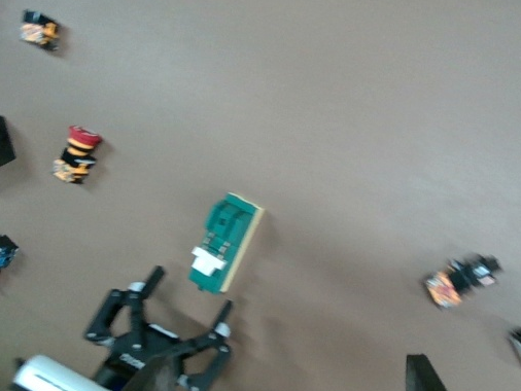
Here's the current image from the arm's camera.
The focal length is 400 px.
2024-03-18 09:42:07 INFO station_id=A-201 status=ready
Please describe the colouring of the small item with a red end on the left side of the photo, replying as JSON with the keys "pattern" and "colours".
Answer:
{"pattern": "bands and patches", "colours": ["red", "black", "orange"]}
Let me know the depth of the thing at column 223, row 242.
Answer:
47.5 centimetres
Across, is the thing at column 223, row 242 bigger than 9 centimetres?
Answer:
no
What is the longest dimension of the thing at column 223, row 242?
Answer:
12.5 centimetres
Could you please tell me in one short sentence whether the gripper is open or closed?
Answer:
The gripper is open, with its two fingers spread apart.
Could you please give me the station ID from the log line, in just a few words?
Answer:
Station ID A-201
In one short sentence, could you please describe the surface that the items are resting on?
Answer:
The items are resting on a plain, flat, greyish-beige surface.
